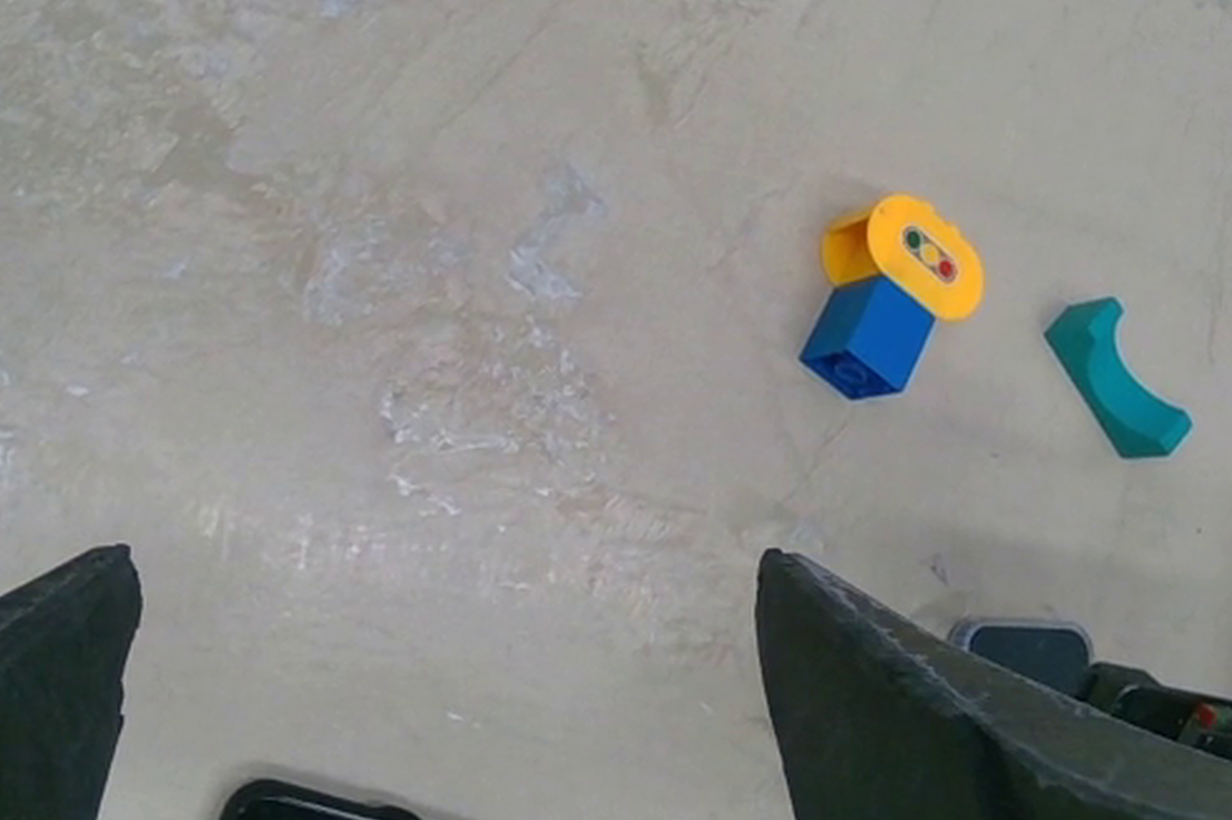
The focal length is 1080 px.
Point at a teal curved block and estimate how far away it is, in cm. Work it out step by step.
Position in the image: (1142, 421)
Opposite edges: (1073, 304), (1164, 455)
Apparent size = sqrt((1164 - 1073)^2 + (455 - 304)^2) = 176 px
True size: about 8.1 cm
Depth = focal length * true size / apparent size = 1080 * 8.1 / 176 = 49.7 cm
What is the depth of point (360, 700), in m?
0.38
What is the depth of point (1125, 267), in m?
0.53
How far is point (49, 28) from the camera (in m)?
0.36
